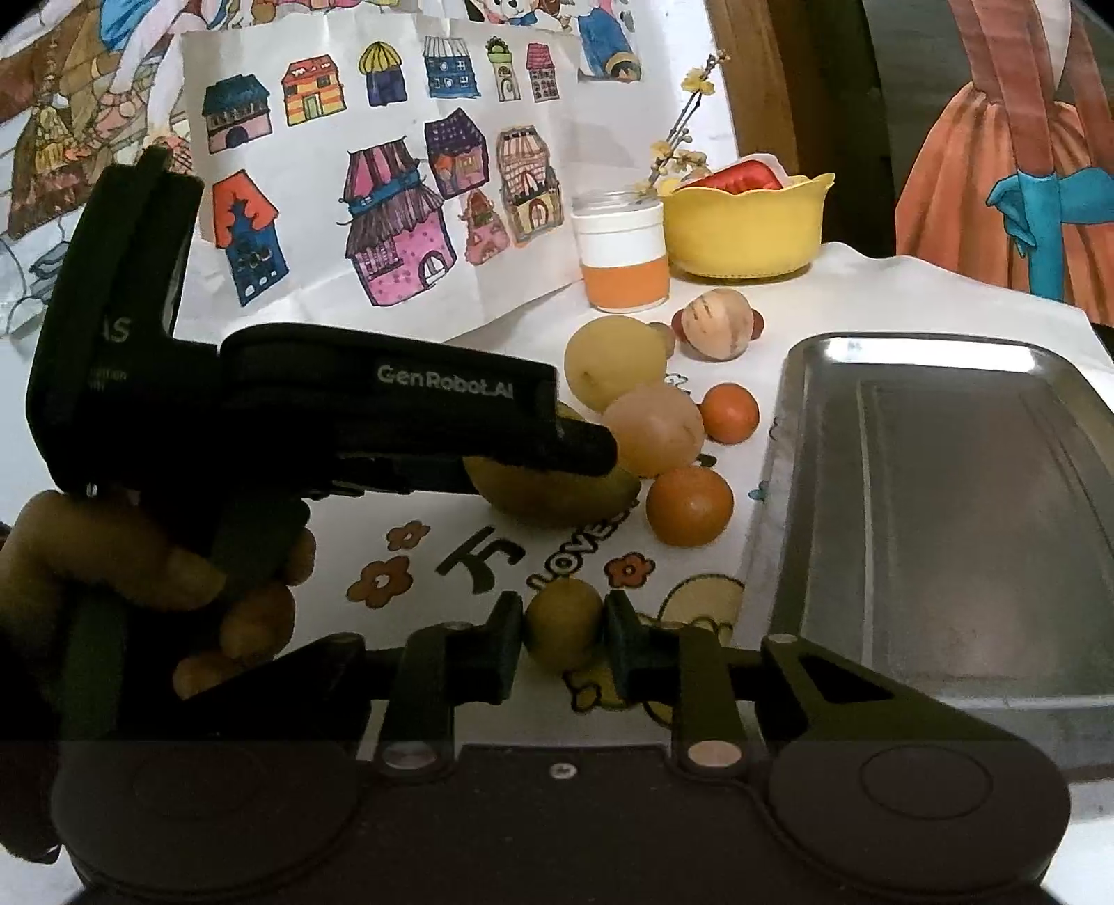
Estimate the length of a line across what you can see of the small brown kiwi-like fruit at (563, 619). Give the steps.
Actual size ≈ 2.5 cm
Endpoints: (552, 672), (572, 578)
Size in pixels = √((572 − 552)² + (672 − 578)²) = 96 px
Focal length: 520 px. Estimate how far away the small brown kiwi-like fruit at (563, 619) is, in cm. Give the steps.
Depth = focal length × actual size / size in pixels = 520 × 2.5 / 96 = 13.5 cm
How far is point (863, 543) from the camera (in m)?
0.18
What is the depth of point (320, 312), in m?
0.29
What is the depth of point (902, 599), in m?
0.15
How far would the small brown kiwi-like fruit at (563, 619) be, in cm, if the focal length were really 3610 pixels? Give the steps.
Depth = focal length × actual size / size in pixels = 3610 × 2.5 / 96 = 94.0 cm
